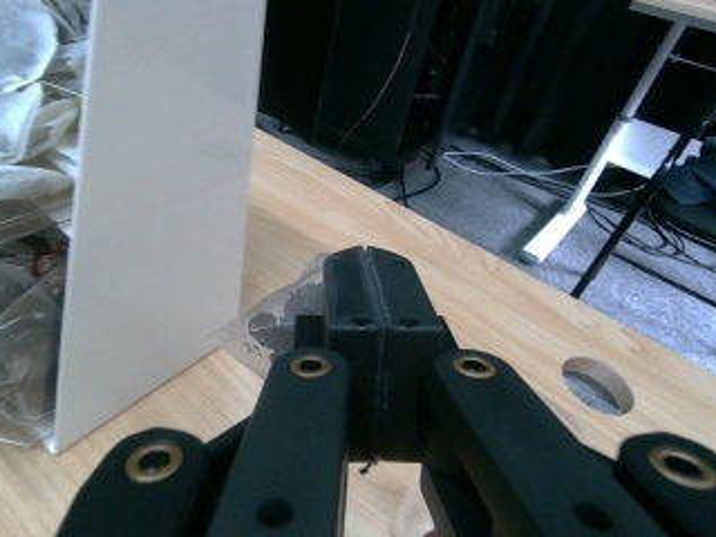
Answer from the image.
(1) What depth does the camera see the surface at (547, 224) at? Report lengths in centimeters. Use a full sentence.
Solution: The distance between the lens and the surface at (547, 224) is 169.0 centimeters.
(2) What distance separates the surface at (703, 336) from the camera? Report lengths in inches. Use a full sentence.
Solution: The camera is separated from the surface at (703, 336) by 54.1 inches.
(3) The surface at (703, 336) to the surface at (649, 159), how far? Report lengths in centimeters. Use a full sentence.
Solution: The Euclidean distance from the surface at (703, 336) to the surface at (649, 159) measures 50.8 centimeters.
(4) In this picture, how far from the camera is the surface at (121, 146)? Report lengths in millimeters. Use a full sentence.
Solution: Looking through the camera, the surface at (121, 146) is about 175 millimeters away.
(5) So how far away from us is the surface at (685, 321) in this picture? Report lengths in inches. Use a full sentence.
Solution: Relative to the camera, the surface at (685, 321) sits at a depth of 55.5 inches.
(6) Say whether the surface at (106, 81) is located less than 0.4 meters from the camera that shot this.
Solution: Yes.
